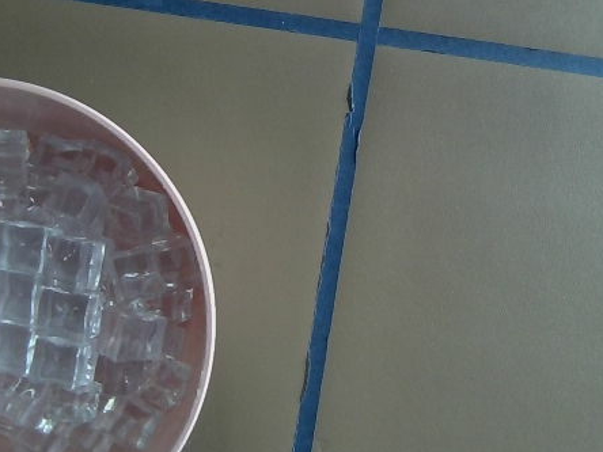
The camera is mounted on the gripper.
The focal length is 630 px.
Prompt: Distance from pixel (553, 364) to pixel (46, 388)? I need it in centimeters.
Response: Around 26.5 centimeters.

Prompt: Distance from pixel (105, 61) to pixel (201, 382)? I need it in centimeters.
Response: Around 19.2 centimeters.

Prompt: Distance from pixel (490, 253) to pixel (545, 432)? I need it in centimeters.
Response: Around 10.4 centimeters.

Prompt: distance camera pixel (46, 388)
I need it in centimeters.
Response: Roughly 30.6 centimeters from the viewpoint.

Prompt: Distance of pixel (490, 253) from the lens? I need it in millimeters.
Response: Close to 346 millimeters.

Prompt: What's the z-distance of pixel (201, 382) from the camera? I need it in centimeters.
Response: Looks like 26.6 centimeters.

